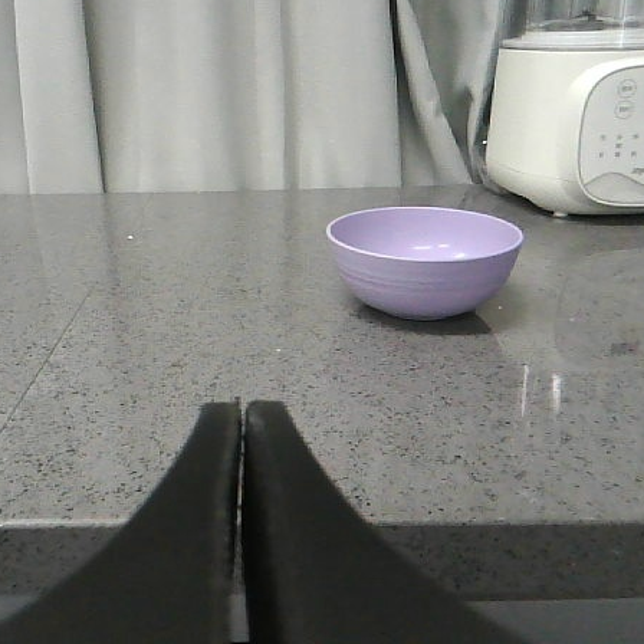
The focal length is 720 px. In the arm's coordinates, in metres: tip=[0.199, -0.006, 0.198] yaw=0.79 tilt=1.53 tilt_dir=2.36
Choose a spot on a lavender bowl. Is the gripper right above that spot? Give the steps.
Lavender bowl: pixel (423, 263)
Spot straight below the gripper: below the picture
Offset right in the picture ≈ 0.118 m
Offset up in the picture ≈ 0.317 m
Picture right, in the arm's axes = (cos(yaw), sin(yaw)) = (cos(0.79), sin(0.79)) = (0.704, 0.710)
Picture up, in the arm's axes = (-sin(yaw), cos(yaw)) = (-0.710, 0.704)
Move = offset right × picture right + offset up × picture up = 0.118 × (0.704, 0.710) + 0.317 × (-0.710, 0.704) = (-0.142, 0.307) m
New position = tip + move = (0.199, -0.006) + (-0.142, 0.307) = (0.057, 0.301) m
Length of the move = √((-0.142)² + 0.307²) = 0.338 m
Lined up (within 0.02 m)? 0.338 ≥ 0.02, so no
